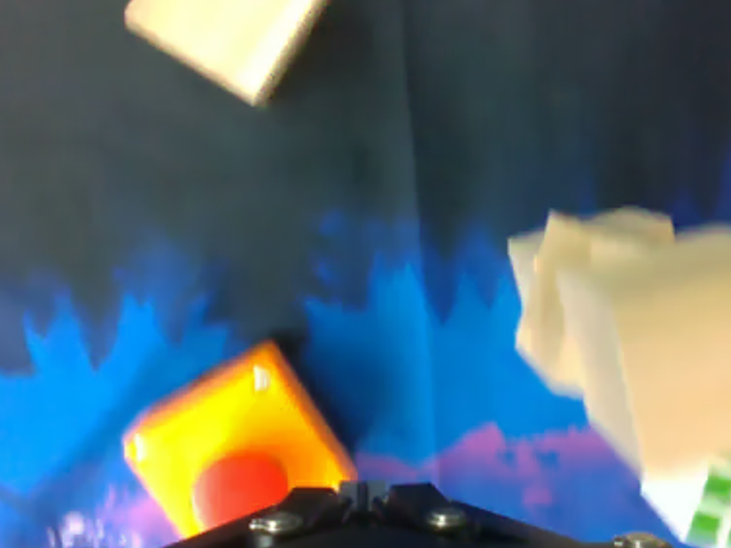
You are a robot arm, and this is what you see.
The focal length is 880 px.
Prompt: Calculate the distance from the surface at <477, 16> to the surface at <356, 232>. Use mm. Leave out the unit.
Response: 116

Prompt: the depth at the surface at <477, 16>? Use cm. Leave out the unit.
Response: 40.7

